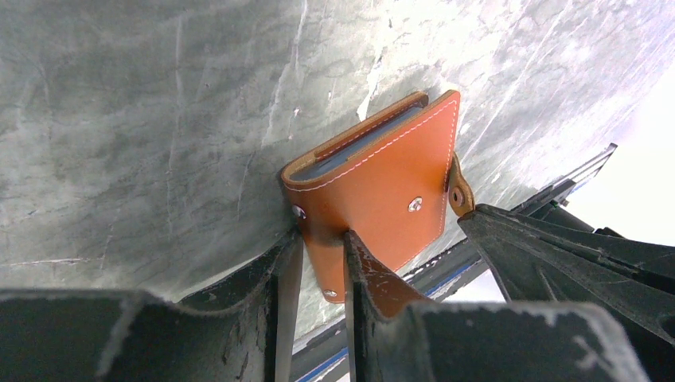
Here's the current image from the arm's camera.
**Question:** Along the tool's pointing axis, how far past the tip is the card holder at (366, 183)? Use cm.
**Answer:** ~0.6 centimeters

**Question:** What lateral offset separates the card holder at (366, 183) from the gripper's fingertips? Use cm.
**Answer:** right by 1.8 centimeters

